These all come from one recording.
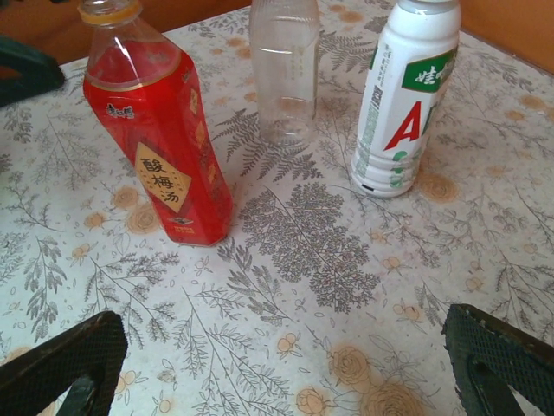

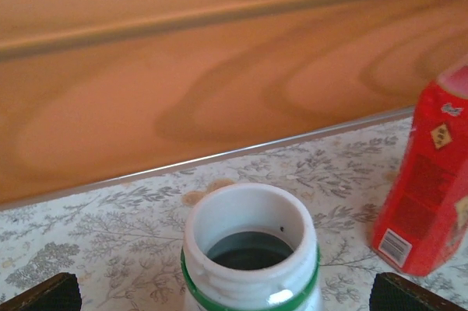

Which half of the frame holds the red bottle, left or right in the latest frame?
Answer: Right
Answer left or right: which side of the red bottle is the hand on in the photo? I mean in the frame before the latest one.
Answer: Right
